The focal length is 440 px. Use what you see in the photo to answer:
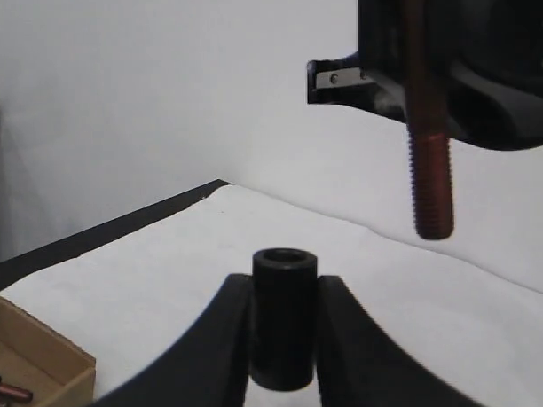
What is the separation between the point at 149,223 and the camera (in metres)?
0.682

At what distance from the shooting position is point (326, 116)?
733 mm

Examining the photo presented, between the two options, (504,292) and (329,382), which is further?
(504,292)

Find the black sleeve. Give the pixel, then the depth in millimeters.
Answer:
(284, 335), 107 millimeters

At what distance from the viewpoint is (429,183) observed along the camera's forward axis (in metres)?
0.107

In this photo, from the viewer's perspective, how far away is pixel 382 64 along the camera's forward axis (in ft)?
0.322

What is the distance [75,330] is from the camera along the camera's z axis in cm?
45.2

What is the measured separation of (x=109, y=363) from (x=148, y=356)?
3.5 cm

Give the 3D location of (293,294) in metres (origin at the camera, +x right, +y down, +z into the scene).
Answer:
(0.005, 0.022, 0.106)

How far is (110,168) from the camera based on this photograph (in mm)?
1045

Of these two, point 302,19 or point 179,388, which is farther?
point 302,19

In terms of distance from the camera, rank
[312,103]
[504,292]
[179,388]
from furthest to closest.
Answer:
1. [504,292]
2. [312,103]
3. [179,388]

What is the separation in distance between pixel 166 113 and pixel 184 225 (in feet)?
1.042

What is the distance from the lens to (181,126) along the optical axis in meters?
0.896

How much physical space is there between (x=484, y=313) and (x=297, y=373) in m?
0.565

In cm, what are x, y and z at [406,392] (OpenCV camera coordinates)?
(2.0, 2.8, 6.7)

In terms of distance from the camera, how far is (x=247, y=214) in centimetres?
76.1

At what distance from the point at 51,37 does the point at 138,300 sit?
769 mm
